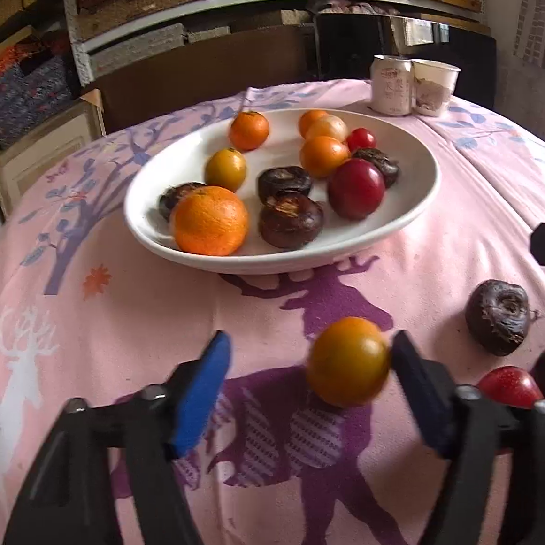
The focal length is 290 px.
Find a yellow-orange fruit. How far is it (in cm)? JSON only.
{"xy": [348, 361], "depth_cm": 10.0}
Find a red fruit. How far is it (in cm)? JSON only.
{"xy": [508, 385], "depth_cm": 8.7}
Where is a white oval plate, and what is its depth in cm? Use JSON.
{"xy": [412, 218], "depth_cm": 15.1}
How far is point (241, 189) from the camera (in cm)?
23.7
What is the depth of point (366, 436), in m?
0.111
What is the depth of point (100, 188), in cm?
29.0
